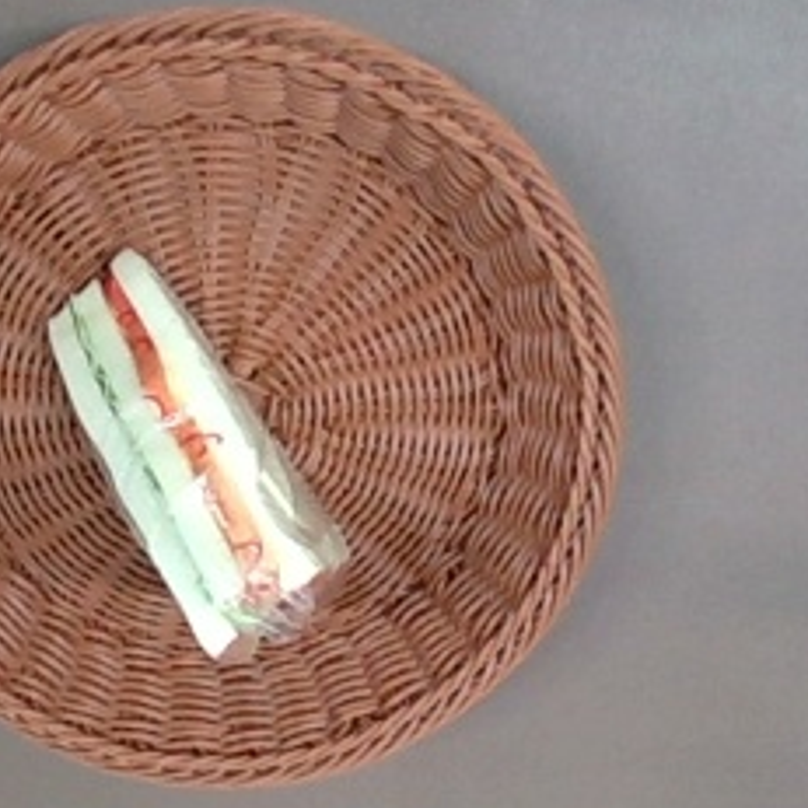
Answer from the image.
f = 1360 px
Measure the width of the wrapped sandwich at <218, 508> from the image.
2.1 inches.

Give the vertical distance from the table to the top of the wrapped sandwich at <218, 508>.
4.9 inches.

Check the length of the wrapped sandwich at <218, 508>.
5.9 inches.

